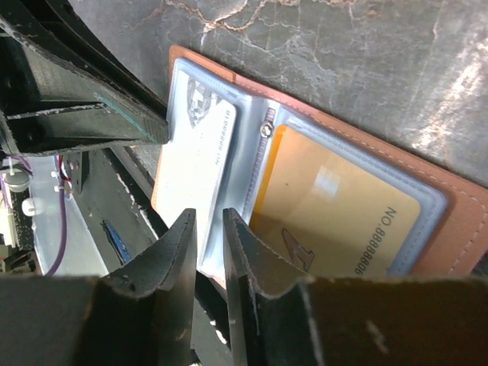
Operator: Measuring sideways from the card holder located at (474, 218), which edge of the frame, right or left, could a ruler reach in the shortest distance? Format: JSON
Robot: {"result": "right"}
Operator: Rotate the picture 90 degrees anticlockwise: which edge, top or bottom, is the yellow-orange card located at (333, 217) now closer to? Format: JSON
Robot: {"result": "top"}
